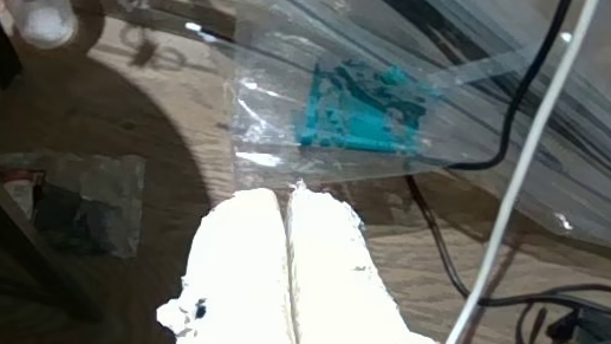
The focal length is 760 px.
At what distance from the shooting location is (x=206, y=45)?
80.5cm

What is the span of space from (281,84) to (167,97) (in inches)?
7.84

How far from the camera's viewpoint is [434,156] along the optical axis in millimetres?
624

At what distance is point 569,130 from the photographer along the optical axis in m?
0.601

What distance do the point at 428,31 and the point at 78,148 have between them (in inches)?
14.39

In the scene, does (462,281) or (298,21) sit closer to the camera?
(298,21)

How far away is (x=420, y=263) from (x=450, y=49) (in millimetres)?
222

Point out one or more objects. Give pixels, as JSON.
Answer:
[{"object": "clear umbrella", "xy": [461, 67]}]

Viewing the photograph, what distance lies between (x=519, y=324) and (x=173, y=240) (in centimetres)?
32.6

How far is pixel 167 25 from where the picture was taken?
81.6 cm

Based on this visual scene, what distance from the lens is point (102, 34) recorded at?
2.613ft

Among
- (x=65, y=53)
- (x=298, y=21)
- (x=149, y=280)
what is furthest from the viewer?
(x=65, y=53)

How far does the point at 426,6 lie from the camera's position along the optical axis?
0.566m

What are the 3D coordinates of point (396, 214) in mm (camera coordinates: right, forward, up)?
(82, 732, -42)

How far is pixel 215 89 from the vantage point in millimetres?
787

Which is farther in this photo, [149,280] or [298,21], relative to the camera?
[149,280]

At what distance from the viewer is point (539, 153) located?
61.6 centimetres

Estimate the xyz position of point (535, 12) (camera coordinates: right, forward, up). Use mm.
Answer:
(165, 600, 114)
